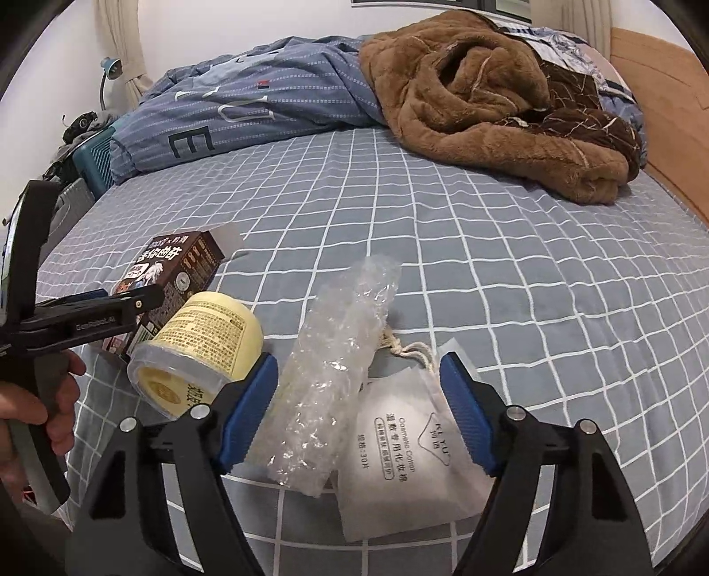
is the spot at pixel (510, 295) behind the spot at pixel (242, 504) depth-wise
Yes or no?
=> yes
Checking: how far is the spot at pixel (242, 504) from the spot at pixel (510, 295) in m?
=> Roughly 0.260 m in a straight line.
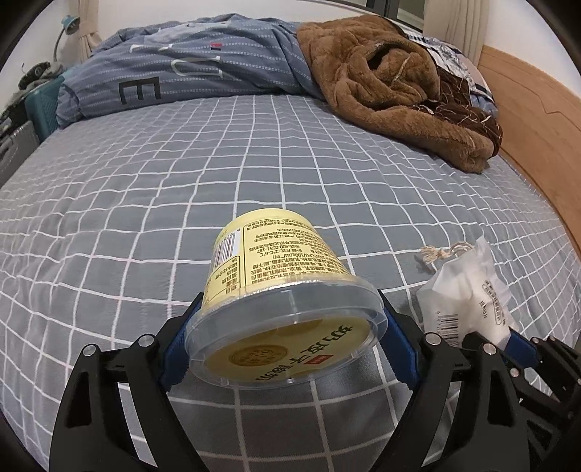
is the spot at pixel (113, 215) behind the spot at pixel (357, 187) depth-wise
Yes or no?
=> no
Checking: how far is the spot at pixel (129, 200) from the spot at pixel (127, 243) in m?
=> Roughly 0.070 m in a straight line.
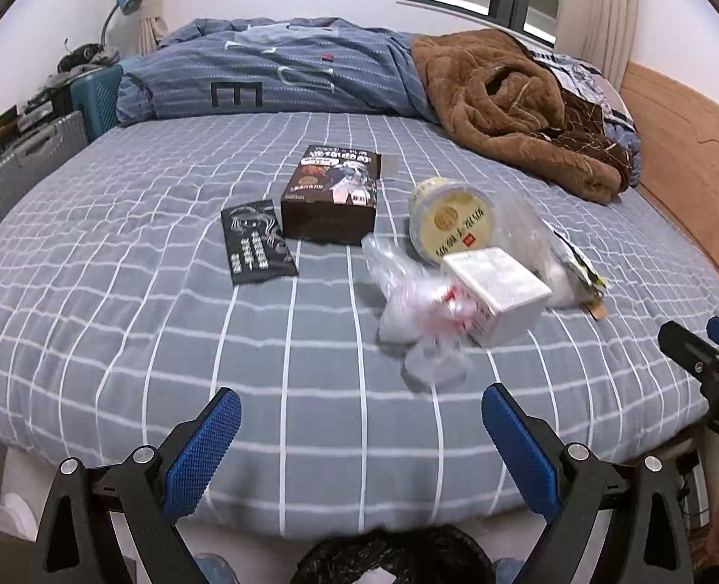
is the spot at pixel (477, 405) behind the spot at pixel (569, 336) depth-wise
Yes or no?
=> no
Checking: how far is the spot at pixel (365, 313) from the spot at pixel (477, 405) in m?
=> Roughly 0.109 m in a straight line.
